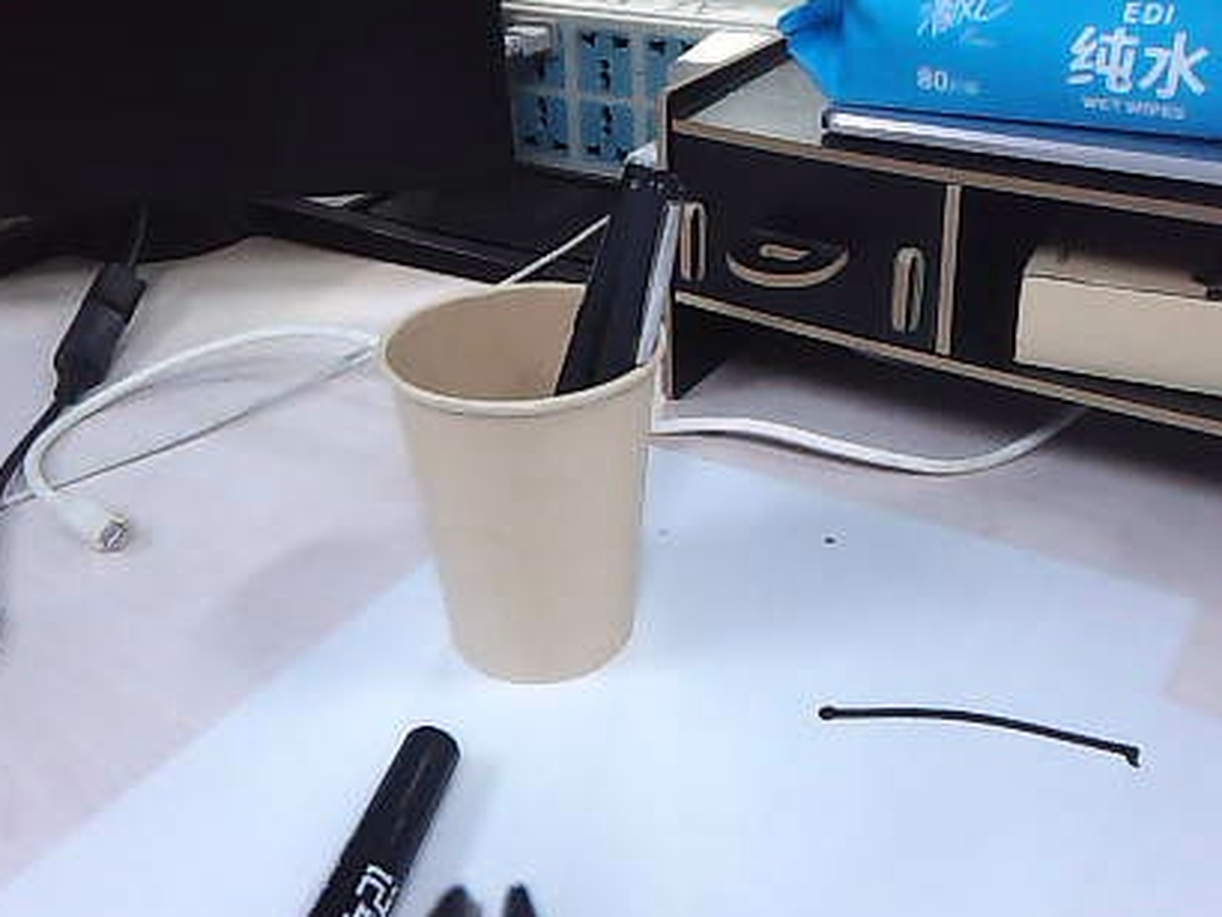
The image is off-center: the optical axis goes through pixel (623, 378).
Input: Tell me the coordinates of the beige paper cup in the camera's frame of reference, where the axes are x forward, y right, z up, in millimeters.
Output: (336, -23, -24)
